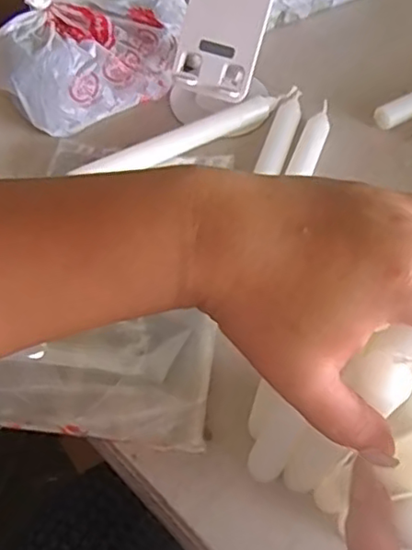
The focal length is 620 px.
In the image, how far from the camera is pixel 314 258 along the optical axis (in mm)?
215

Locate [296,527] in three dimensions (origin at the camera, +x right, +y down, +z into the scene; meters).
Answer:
(0.056, 0.156, 0.392)

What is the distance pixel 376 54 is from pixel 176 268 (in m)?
0.524

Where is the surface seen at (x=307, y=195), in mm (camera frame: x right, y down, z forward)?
(38, -31, 233)

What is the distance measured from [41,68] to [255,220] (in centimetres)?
36.0

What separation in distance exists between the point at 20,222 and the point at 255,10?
14.02 inches

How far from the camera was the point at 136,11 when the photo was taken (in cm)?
54.4

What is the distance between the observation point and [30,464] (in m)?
1.124

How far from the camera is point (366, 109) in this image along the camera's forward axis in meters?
0.593

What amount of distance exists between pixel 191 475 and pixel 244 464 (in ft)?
0.114

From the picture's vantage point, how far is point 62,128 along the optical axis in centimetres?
54.6

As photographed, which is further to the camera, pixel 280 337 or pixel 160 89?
pixel 160 89

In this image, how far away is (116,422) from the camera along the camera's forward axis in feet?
1.365

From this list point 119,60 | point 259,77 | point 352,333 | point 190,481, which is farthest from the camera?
point 259,77

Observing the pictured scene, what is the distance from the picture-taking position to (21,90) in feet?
1.681

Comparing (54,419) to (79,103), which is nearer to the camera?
(54,419)

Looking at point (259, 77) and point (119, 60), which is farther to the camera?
point (259, 77)

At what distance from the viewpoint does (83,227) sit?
223 mm

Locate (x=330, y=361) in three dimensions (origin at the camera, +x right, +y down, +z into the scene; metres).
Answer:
(0.045, 0.031, 0.224)

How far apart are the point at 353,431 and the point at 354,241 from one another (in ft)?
0.237

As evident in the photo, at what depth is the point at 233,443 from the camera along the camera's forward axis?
41.4 centimetres

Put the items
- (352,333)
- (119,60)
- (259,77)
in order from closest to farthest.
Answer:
(352,333)
(119,60)
(259,77)

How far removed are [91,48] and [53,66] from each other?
1.60 inches
